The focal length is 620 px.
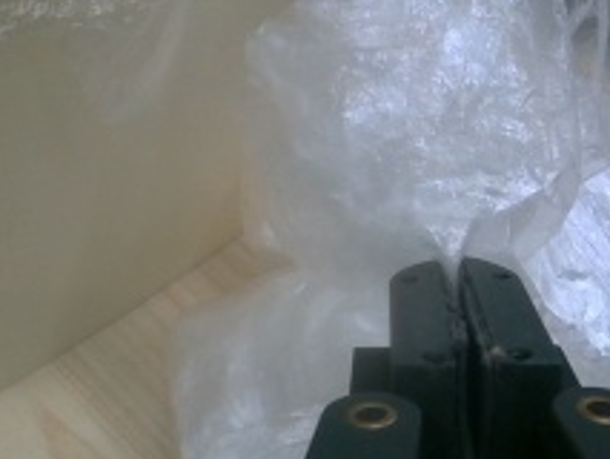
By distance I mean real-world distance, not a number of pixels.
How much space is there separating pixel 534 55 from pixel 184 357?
13.3 centimetres

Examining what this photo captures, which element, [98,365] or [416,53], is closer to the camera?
[416,53]

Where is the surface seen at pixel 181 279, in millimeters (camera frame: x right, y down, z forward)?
(-41, 17, 218)

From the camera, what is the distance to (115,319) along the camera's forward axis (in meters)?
0.20

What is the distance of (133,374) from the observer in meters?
0.20

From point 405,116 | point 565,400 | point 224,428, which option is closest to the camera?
point 565,400

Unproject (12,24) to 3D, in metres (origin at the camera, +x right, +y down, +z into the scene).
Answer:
(-0.047, -0.033, 0.111)

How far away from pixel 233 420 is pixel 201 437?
1.0cm

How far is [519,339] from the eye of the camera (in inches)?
3.07

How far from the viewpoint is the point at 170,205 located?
18.3 centimetres

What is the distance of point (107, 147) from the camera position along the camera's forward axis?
0.15m

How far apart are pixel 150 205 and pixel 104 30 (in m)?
0.06

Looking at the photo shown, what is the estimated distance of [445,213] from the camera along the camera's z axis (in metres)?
0.12

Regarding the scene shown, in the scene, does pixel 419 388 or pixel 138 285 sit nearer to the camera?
pixel 419 388

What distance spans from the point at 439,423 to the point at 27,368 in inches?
5.80

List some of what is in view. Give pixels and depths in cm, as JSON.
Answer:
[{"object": "bag", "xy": [431, 107], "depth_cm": 12.3}]

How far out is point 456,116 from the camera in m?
0.12

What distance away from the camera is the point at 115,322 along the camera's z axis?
0.673 feet
